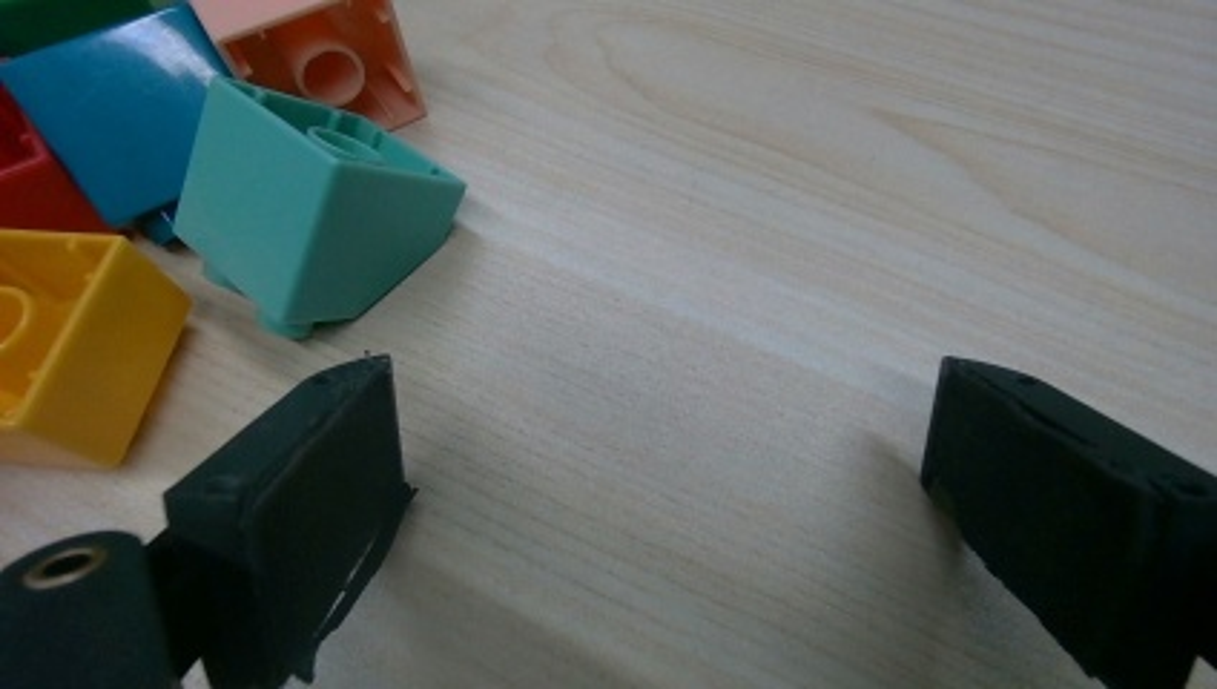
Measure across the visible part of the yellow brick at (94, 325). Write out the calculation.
Real span ≈ 3.5 cm
Opposite edges: (94, 233), (94, 466)
Span in pixels = 466 - 233 = 233 px
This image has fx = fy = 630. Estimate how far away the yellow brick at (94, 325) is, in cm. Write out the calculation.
Depth = focal length * real span / span in pixels = 630 * 3.5 / 233 = 9.5 cm
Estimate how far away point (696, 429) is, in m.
0.105
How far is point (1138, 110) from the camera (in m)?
0.142
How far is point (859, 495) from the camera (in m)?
0.100
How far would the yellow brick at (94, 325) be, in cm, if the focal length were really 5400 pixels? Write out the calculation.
Depth = focal length * real span / span in pixels = 5400 * 3.5 / 233 = 81.1 cm
